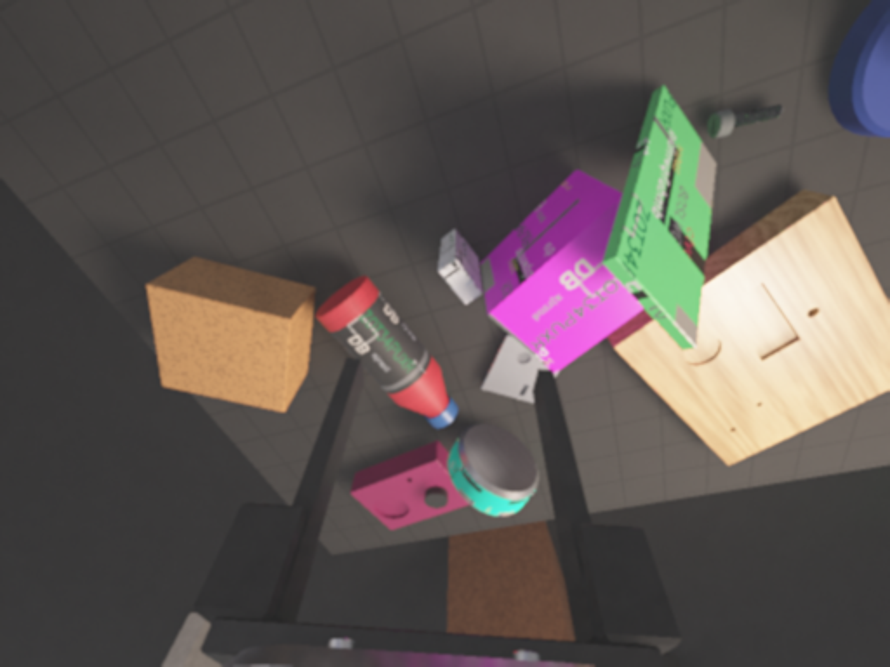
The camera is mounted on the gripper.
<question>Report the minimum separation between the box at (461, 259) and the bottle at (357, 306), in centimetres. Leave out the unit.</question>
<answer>6.2</answer>
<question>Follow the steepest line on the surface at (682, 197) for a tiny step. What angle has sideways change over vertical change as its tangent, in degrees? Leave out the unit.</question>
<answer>34</answer>
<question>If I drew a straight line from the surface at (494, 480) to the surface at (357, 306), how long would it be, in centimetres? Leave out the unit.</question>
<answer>19.2</answer>
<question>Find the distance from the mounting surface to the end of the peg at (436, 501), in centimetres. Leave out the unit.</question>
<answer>1.0</answer>
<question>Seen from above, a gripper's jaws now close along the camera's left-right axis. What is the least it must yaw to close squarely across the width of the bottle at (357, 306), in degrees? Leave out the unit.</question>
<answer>36</answer>
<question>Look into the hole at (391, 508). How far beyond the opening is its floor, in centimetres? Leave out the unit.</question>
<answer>0.5</answer>
